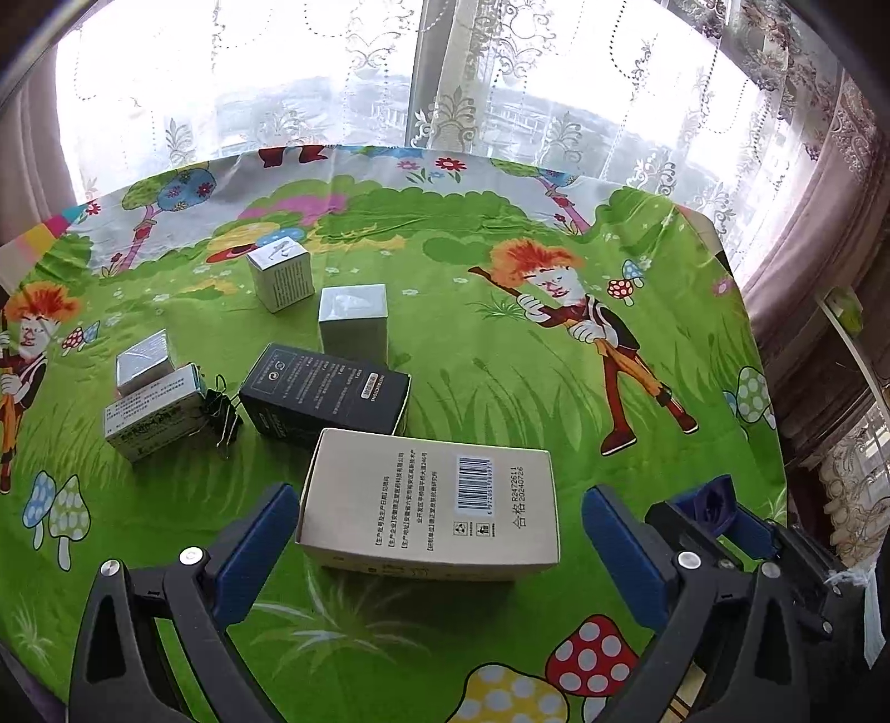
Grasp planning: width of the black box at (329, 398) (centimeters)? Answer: 4.7 centimeters
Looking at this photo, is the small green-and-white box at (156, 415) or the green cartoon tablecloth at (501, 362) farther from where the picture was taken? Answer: The green cartoon tablecloth
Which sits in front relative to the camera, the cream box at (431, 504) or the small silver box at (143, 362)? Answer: The cream box
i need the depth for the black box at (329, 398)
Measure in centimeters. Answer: 15.6 centimeters
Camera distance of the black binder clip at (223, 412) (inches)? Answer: 6.5 inches
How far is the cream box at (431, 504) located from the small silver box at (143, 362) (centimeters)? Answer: 18.9 centimeters
